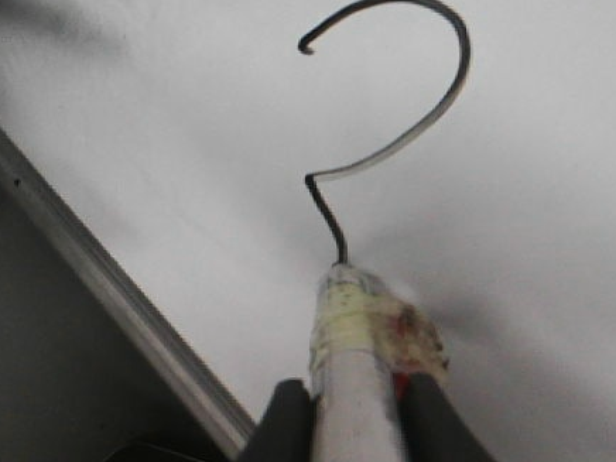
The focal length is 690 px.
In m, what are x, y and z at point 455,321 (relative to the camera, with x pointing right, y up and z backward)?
(0.044, -0.027, -0.204)

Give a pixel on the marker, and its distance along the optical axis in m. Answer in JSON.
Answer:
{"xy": [352, 331], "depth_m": 0.138}

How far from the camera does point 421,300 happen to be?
0.679 feet

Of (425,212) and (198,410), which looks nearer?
(425,212)

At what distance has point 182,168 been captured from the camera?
0.789 feet

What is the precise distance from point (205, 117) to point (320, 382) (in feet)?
0.447

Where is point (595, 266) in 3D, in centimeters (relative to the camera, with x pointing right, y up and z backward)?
(7.3, -0.9, -17.2)

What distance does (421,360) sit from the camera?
0.655 ft

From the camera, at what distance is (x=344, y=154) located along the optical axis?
0.206 meters

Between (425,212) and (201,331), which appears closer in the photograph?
(425,212)

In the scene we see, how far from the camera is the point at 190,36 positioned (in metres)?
0.226

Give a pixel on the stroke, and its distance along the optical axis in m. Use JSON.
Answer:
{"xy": [465, 54], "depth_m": 0.178}

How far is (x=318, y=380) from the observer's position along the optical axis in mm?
116

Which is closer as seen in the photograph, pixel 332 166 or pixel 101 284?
pixel 332 166

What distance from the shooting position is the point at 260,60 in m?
0.212

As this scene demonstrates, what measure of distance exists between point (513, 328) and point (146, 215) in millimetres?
135

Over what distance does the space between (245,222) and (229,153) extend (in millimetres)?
23

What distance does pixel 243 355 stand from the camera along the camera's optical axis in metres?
0.244

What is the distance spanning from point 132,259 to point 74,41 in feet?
0.264
